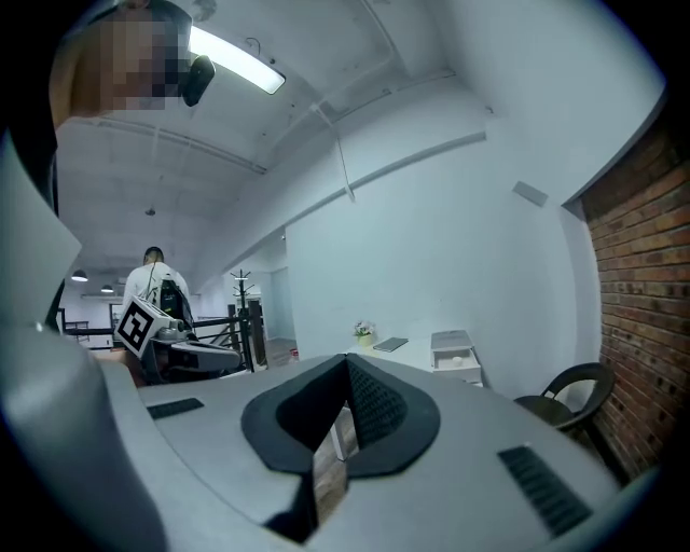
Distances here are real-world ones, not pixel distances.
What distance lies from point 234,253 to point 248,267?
1.913 m

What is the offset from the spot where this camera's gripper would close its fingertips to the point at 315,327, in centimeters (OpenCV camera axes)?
(-32.7, 50.3, 154.4)

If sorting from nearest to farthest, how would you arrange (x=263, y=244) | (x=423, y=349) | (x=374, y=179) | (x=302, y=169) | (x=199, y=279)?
(x=423, y=349)
(x=374, y=179)
(x=302, y=169)
(x=263, y=244)
(x=199, y=279)

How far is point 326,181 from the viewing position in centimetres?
155.3

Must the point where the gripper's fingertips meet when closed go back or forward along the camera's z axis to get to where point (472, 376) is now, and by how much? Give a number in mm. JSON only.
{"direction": "forward", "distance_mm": 326}

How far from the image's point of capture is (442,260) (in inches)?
39.81

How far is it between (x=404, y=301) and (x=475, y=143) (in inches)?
52.72

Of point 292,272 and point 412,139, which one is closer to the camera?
point 412,139

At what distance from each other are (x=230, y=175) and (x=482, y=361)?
420.8cm

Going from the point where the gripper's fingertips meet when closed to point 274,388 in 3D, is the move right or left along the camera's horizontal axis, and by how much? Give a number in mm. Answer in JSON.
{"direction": "left", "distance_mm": 25}

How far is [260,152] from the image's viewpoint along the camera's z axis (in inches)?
78.84

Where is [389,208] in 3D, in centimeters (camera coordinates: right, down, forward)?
(34.2, -52.9, 123.0)

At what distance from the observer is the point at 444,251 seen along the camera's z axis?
1.002m

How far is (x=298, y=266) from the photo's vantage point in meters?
1.826

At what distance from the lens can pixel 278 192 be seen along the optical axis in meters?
2.053

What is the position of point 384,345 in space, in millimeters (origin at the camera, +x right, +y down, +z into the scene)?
(254, 485, 1041)

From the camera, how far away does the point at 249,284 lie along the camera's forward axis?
4.724 meters

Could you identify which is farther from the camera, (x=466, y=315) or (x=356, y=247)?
(x=356, y=247)

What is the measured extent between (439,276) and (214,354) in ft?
3.861

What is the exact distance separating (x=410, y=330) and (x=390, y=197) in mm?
1046

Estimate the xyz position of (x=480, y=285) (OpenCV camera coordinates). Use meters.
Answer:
(0.850, 0.068, 0.867)

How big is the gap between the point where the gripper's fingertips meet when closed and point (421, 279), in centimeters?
111.8

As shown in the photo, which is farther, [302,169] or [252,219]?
[252,219]

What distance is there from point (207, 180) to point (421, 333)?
4060 mm

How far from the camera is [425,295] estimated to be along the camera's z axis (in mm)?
1070

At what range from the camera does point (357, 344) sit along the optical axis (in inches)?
46.08

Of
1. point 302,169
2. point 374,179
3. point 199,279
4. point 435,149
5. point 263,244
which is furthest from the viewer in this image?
point 199,279
